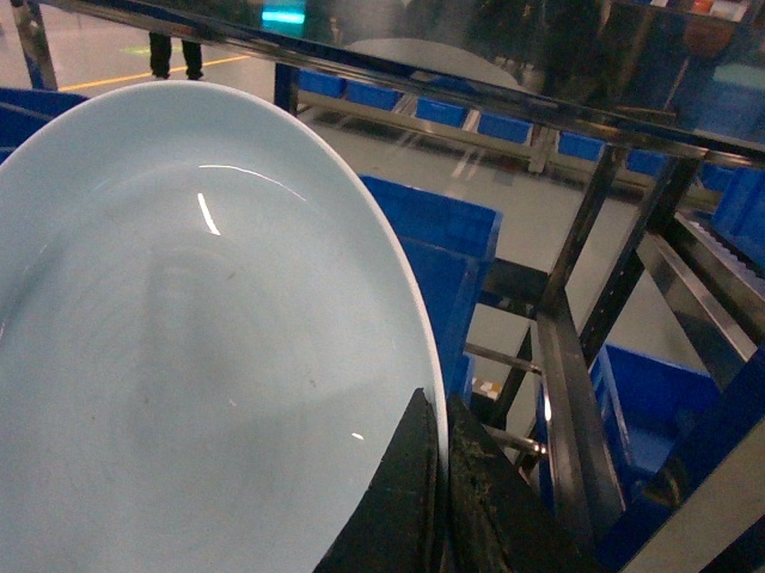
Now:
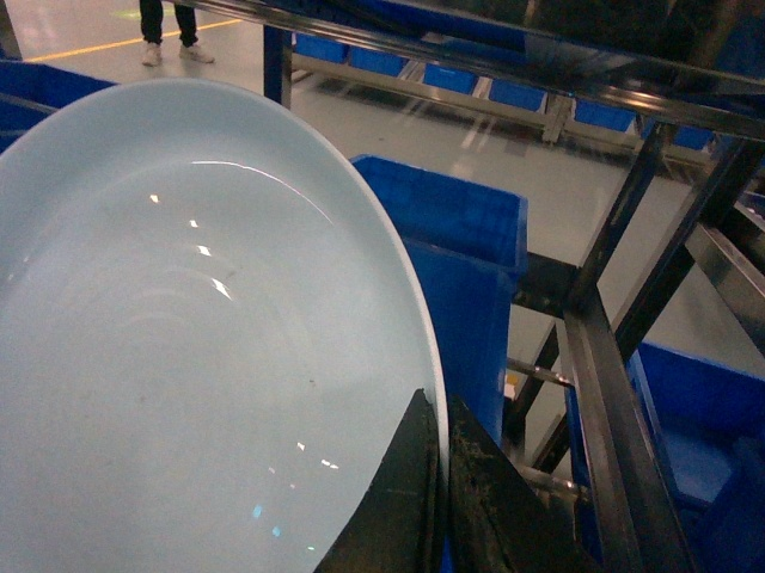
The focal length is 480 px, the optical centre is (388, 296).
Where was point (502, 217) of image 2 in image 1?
[481, 229]
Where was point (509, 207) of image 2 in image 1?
[487, 220]
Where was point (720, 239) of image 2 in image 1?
[663, 246]
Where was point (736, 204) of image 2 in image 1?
[677, 215]
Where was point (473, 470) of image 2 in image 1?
on the gripper
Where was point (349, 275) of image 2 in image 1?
moved
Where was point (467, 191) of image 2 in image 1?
[450, 207]
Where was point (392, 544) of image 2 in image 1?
on the gripper
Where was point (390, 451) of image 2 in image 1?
on the gripper
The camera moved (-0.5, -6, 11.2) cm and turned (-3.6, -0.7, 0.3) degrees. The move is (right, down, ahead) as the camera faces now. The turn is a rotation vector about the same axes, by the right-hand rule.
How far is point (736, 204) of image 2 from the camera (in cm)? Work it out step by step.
In image 1: (677, 215)
Lens distortion: small
Corrected for the turn = (677, 215) rotated by (3.6, 0.7, -0.3) degrees = (688, 181)
Disparity in x = 688 - 736 = -48 px
Pixels from centre = 688 - 388 = 300 px
Depth = (focal length · move right - pixels from centre · move ahead) / disparity = (480 · (-0.5) - 300 · 11.2) / (-48) = (-240 - 3360) / (-48) = -3600 / (-48) = 75.0 cm
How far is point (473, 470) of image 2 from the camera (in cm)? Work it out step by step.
In image 1: it moves with the camera, so can't triangulate
Depth by eye ≈ 7.5 cm
